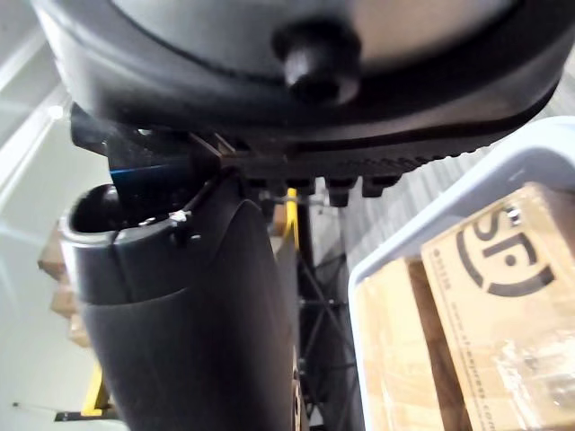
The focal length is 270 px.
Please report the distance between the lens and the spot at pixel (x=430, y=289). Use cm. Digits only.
28.4

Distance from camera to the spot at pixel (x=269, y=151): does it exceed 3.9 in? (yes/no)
No

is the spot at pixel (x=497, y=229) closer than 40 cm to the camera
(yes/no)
Yes

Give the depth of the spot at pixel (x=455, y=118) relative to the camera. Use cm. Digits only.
5.7

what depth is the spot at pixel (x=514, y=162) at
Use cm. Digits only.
20.1

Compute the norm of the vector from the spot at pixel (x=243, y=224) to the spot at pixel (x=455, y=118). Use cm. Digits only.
5.2

